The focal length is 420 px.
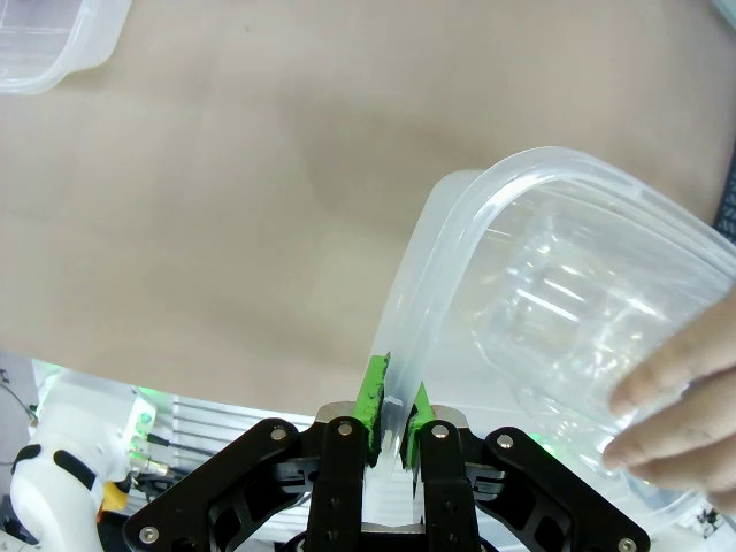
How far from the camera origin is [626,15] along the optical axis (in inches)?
11.44

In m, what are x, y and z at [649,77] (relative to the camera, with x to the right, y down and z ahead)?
(0.286, -0.208, 0.319)

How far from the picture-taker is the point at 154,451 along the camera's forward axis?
1.713ft

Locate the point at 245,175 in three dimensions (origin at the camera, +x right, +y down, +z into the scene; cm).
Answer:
(-9.5, -8.3, 30.8)

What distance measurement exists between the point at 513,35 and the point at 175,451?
0.67m

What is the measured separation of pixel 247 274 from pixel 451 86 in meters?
0.23

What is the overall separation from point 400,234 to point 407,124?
0.09 m

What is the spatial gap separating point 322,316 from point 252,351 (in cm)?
7.4

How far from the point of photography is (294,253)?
341 millimetres

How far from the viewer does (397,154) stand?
1.053 ft

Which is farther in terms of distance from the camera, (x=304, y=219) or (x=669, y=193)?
(x=669, y=193)

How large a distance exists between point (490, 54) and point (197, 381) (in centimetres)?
39.7

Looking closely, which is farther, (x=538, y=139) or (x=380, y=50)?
(x=538, y=139)

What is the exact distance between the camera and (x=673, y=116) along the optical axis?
1.116ft

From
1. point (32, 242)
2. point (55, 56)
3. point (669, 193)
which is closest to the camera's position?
point (55, 56)

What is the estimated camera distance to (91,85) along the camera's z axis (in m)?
0.25

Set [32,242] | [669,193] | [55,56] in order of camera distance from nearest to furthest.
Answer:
1. [55,56]
2. [32,242]
3. [669,193]

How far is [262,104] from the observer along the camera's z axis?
0.29 meters

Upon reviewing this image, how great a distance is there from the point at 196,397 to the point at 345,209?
238 millimetres

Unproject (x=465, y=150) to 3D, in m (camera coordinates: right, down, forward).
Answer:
(0.080, -0.109, 0.327)

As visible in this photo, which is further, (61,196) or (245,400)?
(245,400)

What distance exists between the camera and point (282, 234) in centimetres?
33.3

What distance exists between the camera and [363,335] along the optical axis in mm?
384
